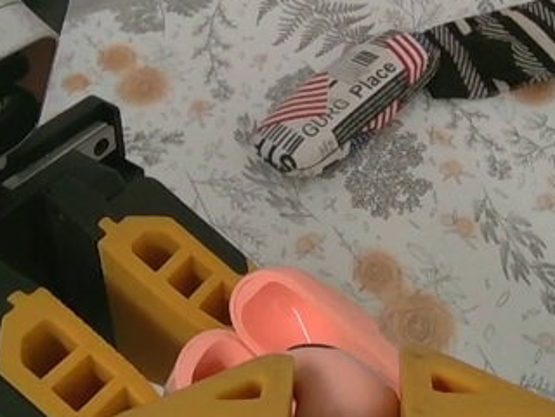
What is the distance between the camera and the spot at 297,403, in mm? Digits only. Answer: 90
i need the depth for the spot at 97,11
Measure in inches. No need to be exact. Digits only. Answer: 24
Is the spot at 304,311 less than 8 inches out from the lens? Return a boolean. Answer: True
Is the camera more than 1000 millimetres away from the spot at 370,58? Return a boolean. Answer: False
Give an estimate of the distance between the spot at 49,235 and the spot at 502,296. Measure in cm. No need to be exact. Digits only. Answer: 31
